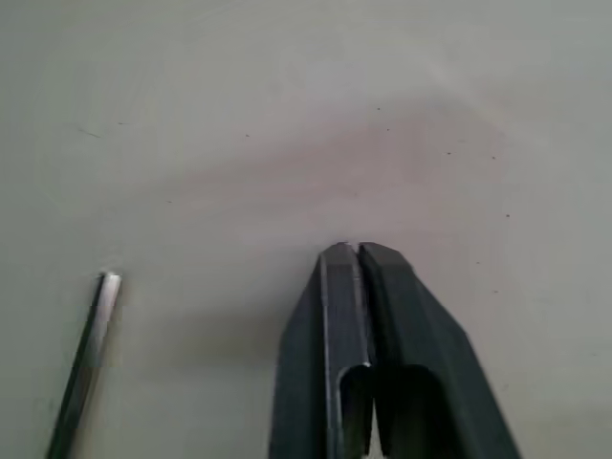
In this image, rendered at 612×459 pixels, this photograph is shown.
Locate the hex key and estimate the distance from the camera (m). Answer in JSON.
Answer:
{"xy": [86, 360], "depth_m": 0.090}

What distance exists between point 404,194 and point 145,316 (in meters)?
0.079

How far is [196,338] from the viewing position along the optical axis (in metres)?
0.099

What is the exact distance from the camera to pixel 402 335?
0.062 meters

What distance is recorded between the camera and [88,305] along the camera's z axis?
0.309ft

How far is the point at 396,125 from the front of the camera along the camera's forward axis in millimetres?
117

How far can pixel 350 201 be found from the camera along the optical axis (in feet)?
0.362

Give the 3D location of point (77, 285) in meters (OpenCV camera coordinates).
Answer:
(-0.059, 0.015, 0.097)

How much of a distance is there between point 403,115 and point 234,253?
67mm

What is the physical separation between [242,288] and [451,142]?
0.077 m

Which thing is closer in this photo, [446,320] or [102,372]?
[446,320]

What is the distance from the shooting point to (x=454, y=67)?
0.123 metres

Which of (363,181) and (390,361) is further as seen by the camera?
(363,181)

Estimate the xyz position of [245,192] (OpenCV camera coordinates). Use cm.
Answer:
(-1.7, -1.0, 11.0)

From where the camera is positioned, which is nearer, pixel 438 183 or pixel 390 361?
pixel 390 361

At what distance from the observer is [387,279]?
0.073m

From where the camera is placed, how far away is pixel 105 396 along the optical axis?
0.089 m

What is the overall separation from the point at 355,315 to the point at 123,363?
0.199 ft
